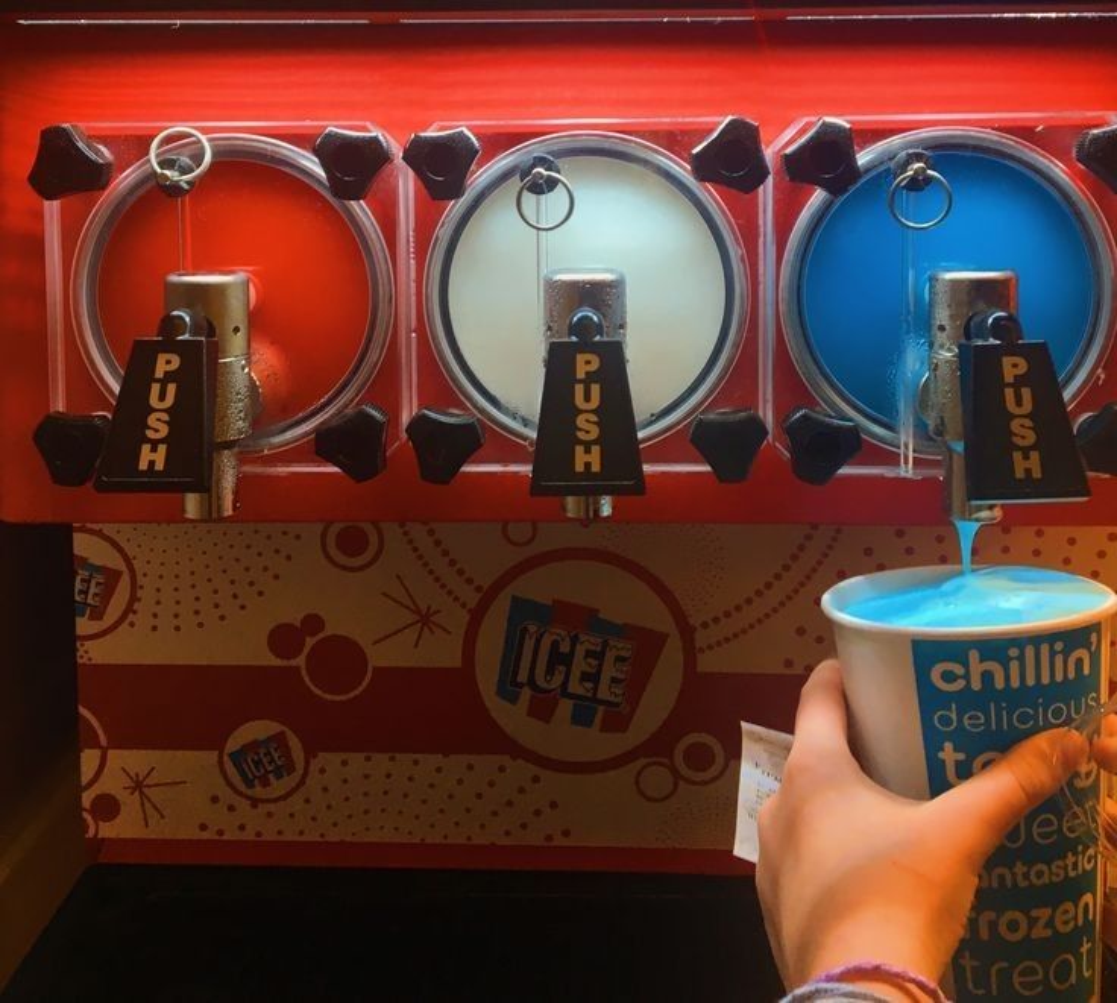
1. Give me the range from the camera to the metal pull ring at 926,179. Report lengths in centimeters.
Roughly 89.5 centimeters.
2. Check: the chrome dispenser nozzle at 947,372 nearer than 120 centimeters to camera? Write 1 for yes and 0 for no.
1
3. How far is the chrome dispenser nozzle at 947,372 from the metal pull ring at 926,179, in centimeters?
Roughly 9.4 centimeters.
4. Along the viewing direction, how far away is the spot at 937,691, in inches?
Roughly 30.9 inches.
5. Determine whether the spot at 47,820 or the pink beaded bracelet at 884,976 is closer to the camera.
The pink beaded bracelet at 884,976.
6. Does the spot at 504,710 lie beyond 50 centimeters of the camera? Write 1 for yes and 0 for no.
1
